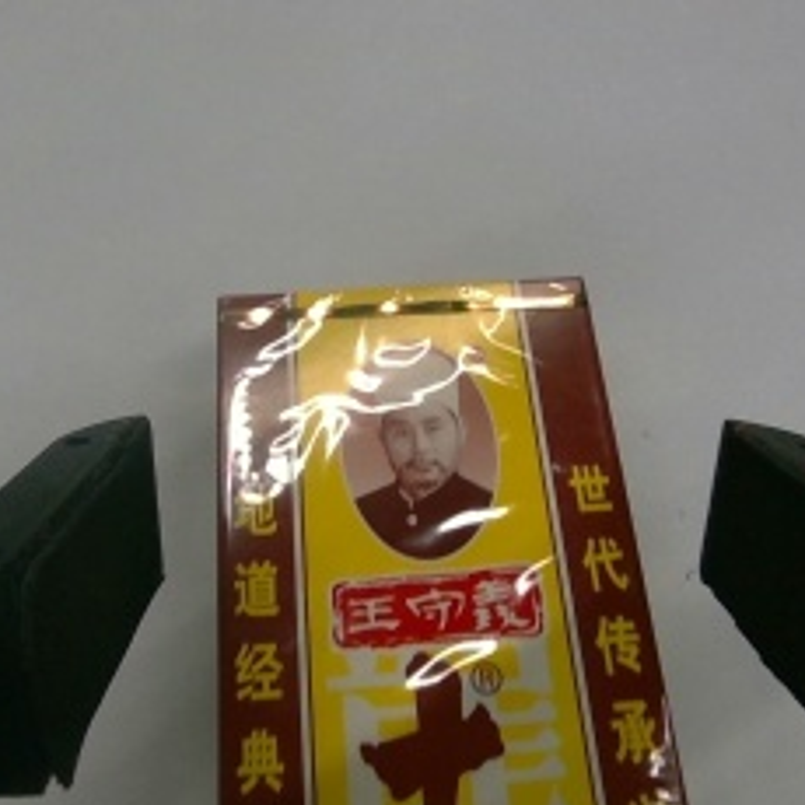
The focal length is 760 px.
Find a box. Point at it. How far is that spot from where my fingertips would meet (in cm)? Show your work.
Where the fingertips would meet: at (425, 471), depth ≈ 11.4 cm
Box: at (446, 708), depth ≈ 9.7 cm
Forward = object depth - fingertip depth = 9.7 - 11.4 = -1.7 cm
Right of the fingertips ≈ 0.1 cm
Down from the fingertips ≈ 2.9 cm
Total distance = √(forward² + right² + down²) = √((-1.7)² + 0.1² + 2.9²) = 3.4 cm
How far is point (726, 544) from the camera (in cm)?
9.2
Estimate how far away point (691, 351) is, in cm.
14.3
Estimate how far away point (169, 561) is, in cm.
12.8
